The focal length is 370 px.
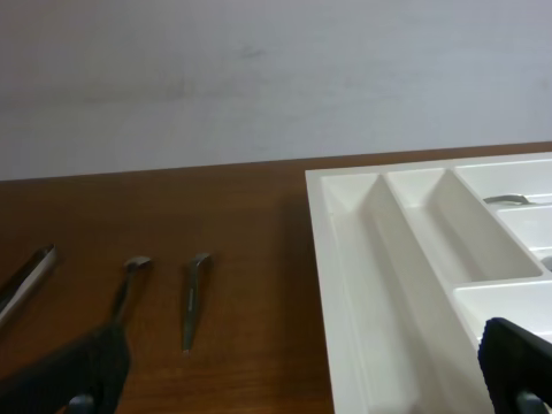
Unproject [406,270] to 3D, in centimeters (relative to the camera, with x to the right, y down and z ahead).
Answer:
(12.1, 5.9, 33.8)

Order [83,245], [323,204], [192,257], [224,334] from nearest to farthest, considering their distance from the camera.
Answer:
1. [224,334]
2. [323,204]
3. [192,257]
4. [83,245]

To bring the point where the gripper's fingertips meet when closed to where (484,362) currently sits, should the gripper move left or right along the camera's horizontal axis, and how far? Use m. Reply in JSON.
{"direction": "right", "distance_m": 0.046}

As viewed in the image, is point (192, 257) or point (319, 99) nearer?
point (192, 257)

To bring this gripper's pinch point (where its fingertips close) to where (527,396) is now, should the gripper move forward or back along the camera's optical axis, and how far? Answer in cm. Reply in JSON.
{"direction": "back", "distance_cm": 1.8}

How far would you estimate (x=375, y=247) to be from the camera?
0.401 meters

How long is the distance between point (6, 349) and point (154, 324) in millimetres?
121

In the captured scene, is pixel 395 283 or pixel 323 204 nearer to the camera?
pixel 395 283

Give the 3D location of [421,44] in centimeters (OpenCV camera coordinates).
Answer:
(21.4, -23.9, 53.1)

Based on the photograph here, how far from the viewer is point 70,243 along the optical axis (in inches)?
18.17

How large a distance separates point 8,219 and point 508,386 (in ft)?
2.000

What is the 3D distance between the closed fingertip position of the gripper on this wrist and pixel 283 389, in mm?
194

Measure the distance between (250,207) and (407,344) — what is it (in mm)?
270

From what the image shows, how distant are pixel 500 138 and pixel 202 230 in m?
0.503

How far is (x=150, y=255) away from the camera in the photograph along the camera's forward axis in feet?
1.389

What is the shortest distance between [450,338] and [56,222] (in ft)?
1.600

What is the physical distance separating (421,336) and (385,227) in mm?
140

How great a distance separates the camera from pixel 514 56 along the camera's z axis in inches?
21.00

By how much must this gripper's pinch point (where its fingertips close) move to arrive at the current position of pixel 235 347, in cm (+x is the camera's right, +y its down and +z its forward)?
(-3.9, 7.8, 20.6)

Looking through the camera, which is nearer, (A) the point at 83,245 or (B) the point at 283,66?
(A) the point at 83,245

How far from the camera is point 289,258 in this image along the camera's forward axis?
39.3cm

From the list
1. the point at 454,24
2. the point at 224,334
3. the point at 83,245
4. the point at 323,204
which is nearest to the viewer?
the point at 224,334

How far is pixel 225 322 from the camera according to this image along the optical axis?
0.325 m

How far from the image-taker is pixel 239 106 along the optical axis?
580mm

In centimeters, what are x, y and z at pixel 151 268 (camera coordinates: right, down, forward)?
(-13.0, 6.4, 40.2)

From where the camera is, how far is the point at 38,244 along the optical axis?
0.466 meters

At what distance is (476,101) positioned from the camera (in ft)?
1.857
